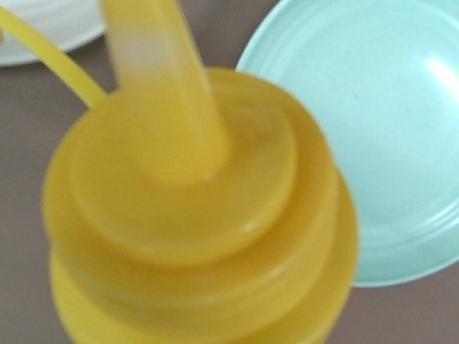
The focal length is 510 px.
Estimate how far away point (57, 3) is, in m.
0.231
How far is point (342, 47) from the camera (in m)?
0.273
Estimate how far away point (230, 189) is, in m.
0.061
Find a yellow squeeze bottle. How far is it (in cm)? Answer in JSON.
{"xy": [194, 263], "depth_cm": 5.9}
